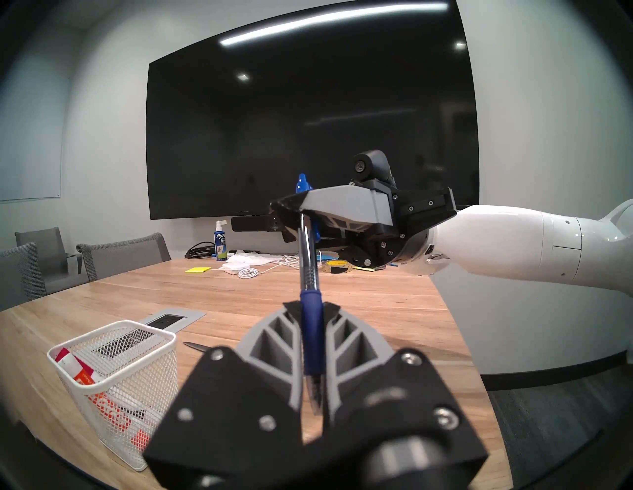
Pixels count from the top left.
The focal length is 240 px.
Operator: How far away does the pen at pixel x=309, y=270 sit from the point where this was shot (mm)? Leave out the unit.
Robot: 123
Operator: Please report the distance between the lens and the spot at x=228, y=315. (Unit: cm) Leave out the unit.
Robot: 50.7
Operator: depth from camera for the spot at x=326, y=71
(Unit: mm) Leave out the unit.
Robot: 964
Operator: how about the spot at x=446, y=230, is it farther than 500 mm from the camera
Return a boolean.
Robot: false
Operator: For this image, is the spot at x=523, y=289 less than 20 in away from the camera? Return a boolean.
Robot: false
